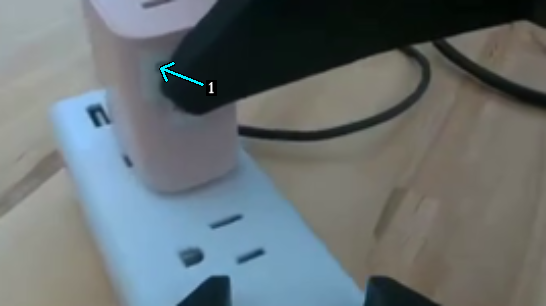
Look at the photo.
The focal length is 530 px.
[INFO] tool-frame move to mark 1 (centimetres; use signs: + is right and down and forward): (-3.0, -4.5, 2.1)
